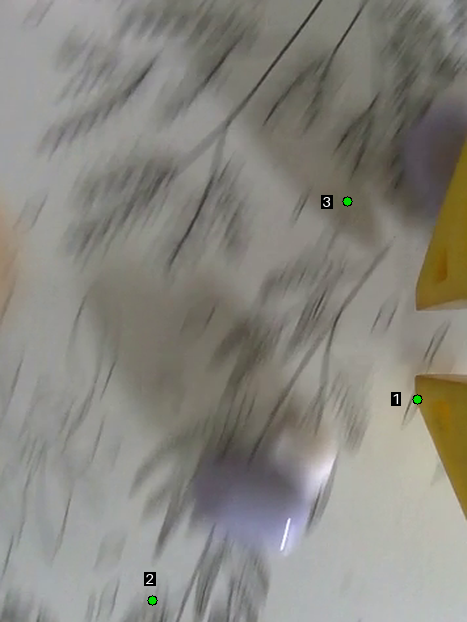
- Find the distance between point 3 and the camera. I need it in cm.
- About 10.3 cm
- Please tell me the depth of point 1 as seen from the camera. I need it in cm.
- About 8.7 cm
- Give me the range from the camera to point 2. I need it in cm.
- About 9.6 cm
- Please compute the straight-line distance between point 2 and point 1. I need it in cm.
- About 6.4 cm
